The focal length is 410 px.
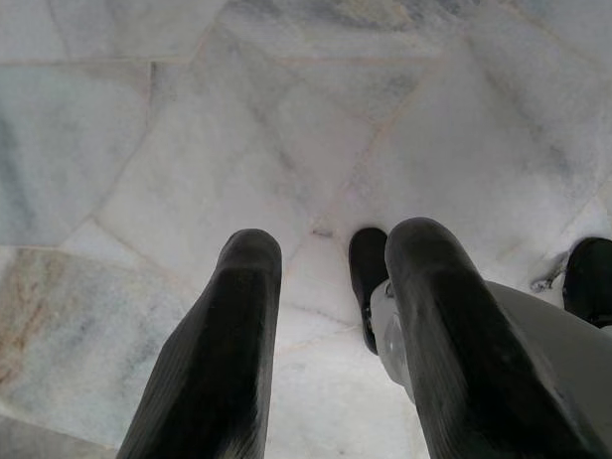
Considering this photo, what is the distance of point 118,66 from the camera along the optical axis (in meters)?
0.659

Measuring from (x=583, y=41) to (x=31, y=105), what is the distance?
0.879 meters

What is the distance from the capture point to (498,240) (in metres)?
0.613

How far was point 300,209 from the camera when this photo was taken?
0.638m

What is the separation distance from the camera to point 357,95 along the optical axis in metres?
0.620

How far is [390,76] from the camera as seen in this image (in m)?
0.614

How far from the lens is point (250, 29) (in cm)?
63.2

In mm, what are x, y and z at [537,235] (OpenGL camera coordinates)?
(352, -10, -607)

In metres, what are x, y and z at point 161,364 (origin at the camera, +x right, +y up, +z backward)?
(-0.023, -0.021, -0.063)

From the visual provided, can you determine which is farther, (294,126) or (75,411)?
(75,411)

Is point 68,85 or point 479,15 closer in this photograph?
point 479,15

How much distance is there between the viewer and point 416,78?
610 millimetres

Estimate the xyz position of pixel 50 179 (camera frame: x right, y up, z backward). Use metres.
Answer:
(-0.433, 0.085, -0.685)

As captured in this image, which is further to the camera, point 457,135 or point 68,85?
point 68,85

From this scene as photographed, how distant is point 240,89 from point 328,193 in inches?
8.45

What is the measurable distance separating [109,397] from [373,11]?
76.6 cm

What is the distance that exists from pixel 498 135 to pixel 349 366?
42.4 cm

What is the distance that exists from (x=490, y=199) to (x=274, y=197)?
33.1 cm

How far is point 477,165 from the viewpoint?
610 mm

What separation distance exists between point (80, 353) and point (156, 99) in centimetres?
44.9

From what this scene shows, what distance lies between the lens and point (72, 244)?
68.7 centimetres
